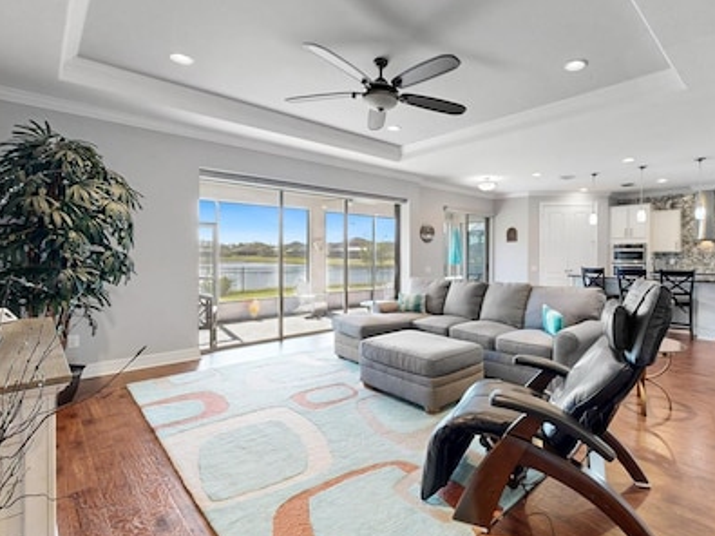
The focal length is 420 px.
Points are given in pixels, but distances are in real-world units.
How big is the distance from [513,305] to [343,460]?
2512mm

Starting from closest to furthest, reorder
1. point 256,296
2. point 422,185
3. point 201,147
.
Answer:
1. point 201,147
2. point 256,296
3. point 422,185

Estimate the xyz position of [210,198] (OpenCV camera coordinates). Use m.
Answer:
(-1.74, -0.89, 5.61)

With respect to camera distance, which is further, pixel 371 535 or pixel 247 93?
pixel 247 93

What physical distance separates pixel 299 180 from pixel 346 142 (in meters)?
0.87

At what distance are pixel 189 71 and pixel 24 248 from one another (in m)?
1.77

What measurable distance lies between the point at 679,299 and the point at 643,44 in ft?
15.1

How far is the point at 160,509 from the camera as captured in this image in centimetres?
229

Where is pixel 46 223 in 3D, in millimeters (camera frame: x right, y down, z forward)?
(-2112, -326, 3373)

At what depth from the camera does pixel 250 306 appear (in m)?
6.37

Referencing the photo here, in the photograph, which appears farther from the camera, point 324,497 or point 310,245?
point 310,245

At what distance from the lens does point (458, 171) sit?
6.48 meters

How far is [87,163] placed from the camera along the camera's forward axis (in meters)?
3.61

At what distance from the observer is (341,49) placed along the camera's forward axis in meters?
2.99

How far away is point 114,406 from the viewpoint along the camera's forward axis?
372 centimetres

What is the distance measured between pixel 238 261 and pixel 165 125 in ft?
6.10

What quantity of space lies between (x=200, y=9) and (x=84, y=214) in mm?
1790

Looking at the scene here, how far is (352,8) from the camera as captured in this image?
2.47 metres

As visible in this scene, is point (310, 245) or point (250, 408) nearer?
point (250, 408)

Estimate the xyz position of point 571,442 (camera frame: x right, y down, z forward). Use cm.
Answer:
(104, 84, 191)

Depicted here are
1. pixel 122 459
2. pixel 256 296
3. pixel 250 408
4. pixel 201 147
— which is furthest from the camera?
pixel 256 296

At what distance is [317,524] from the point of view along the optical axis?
6.66 feet

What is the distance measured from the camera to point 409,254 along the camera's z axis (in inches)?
283
